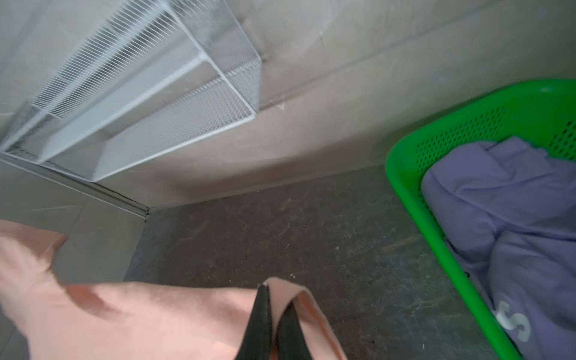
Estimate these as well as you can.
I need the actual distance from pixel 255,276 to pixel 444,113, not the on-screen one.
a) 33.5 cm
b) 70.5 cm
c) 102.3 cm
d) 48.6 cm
d
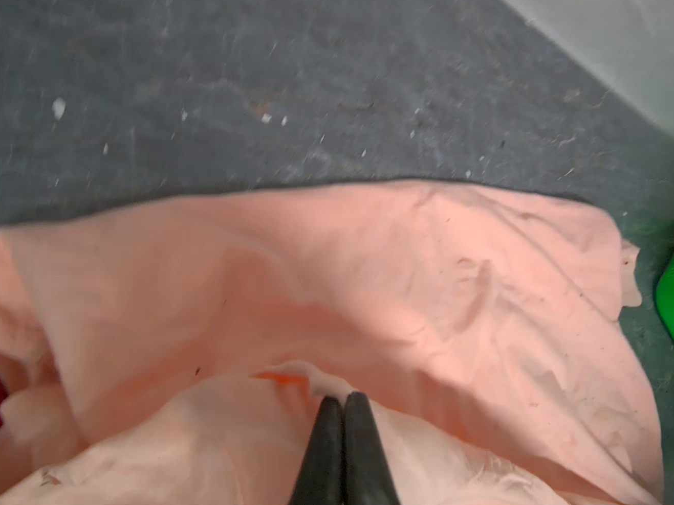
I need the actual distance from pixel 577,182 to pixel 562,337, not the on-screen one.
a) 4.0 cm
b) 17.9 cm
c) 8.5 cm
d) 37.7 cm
b
